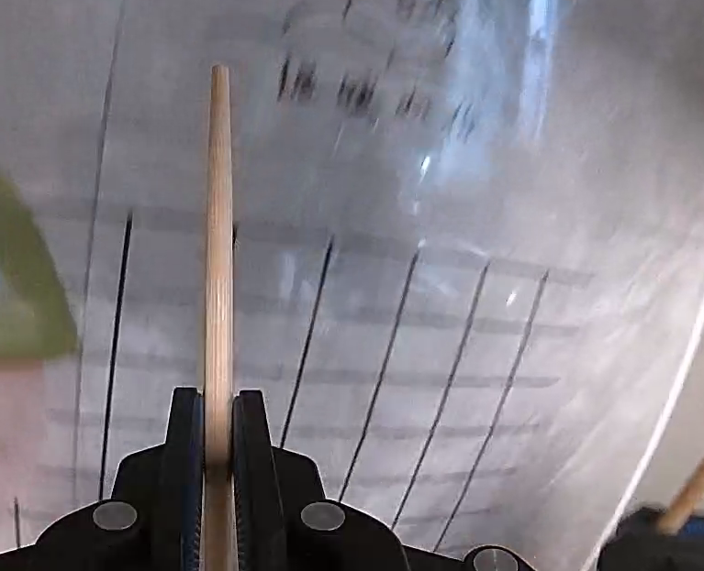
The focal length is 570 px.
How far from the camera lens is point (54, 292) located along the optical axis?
196 millimetres

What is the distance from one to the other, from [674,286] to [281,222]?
0.278m

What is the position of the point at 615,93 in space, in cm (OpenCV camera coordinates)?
(14.8, -9.8, 27.0)

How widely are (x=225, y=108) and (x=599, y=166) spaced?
0.711 feet

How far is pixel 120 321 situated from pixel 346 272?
9.6cm

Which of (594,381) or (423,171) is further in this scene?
(594,381)

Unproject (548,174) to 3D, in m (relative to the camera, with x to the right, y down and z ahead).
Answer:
(0.100, -0.053, 0.267)

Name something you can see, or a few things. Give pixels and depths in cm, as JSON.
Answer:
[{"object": "thin wooden chopstick", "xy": [218, 231], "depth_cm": 13.6}]

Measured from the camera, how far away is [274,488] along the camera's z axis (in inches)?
3.37

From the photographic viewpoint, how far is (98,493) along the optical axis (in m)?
0.231

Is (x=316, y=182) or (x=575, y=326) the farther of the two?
(x=575, y=326)

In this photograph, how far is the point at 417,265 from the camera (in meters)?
0.252

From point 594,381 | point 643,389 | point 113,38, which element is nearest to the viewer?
point 113,38

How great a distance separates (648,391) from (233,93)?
343 mm

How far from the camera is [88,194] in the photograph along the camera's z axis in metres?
0.189

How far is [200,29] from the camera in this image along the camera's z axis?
0.186 m

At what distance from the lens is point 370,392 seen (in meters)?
0.266

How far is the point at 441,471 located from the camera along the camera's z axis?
30.3 centimetres
